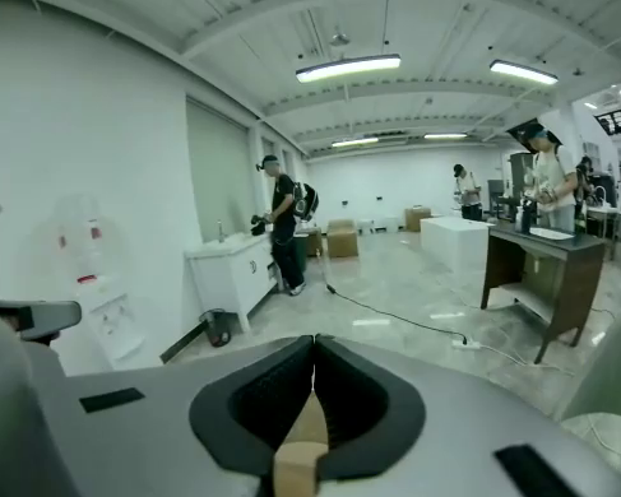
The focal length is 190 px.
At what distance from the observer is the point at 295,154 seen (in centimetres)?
464.7

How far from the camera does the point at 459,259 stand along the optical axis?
213.3 cm

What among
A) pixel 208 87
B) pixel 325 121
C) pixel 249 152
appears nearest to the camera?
pixel 208 87

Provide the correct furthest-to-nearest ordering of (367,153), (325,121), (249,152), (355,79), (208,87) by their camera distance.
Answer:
(367,153), (325,121), (249,152), (355,79), (208,87)

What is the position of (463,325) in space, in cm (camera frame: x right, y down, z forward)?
(123.7, 63.9, 126.2)

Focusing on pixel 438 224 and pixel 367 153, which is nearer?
pixel 438 224

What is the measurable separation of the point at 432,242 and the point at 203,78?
155.48 inches

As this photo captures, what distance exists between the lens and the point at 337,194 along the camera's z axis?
5.212 m

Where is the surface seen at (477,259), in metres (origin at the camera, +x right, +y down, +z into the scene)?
(2.219, 0.161, 2.080)

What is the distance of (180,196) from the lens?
5.159 feet

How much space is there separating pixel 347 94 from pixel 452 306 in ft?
10.309

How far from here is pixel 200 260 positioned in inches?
63.14

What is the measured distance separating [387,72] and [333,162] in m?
2.978

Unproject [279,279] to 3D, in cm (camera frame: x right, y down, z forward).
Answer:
(-40.4, 41.4, 251.7)

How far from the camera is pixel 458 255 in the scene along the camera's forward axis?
6.976ft

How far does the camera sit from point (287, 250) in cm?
234.1

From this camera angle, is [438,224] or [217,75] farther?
[438,224]

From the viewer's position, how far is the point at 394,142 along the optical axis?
4510 millimetres

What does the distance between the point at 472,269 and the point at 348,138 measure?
406.2 cm

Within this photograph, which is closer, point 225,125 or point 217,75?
point 217,75

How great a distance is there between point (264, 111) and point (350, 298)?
3295 millimetres

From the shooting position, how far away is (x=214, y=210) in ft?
7.250

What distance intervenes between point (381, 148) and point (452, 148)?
2.110 metres
